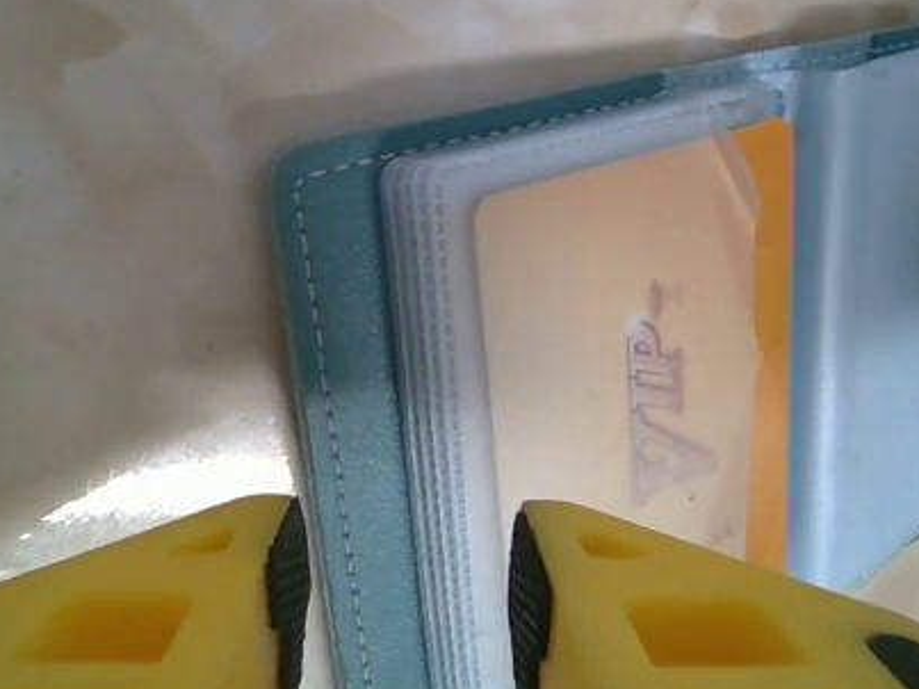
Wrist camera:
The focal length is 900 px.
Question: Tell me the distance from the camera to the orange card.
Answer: 12.1 cm

